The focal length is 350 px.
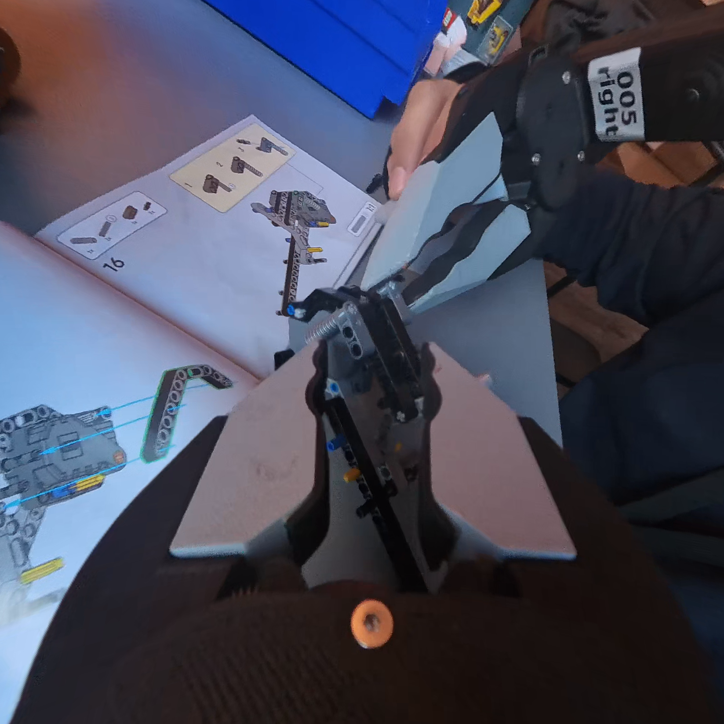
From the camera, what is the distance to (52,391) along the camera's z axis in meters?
0.13

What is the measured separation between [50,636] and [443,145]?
0.633 ft

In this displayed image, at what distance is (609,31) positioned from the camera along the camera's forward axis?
2.677 feet

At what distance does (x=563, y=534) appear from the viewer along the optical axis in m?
0.06

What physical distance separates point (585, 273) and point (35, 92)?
48.3 centimetres

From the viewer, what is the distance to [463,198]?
17.3 centimetres

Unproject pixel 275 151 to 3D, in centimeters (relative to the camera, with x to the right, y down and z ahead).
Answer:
(-6.3, -15.8, 27.8)

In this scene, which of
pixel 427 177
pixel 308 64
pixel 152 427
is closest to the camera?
pixel 152 427

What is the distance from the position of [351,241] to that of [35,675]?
0.844 ft

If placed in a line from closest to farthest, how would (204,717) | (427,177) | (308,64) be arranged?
(204,717) → (427,177) → (308,64)

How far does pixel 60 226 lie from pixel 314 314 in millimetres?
131

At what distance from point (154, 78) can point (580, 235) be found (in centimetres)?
39.0

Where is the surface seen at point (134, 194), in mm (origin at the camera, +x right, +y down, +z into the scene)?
(-125, -92, 207)

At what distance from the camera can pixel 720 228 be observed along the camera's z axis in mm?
311

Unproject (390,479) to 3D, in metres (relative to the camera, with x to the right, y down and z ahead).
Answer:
(0.013, 0.053, 0.155)

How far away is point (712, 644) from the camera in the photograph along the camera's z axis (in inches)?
7.11

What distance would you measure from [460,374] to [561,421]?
11.24 inches

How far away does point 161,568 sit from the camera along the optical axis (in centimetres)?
6.0

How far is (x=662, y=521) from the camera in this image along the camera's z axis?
230 millimetres

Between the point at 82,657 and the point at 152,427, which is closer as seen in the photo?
the point at 82,657

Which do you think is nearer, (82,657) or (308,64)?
(82,657)

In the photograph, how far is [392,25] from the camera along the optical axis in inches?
11.83
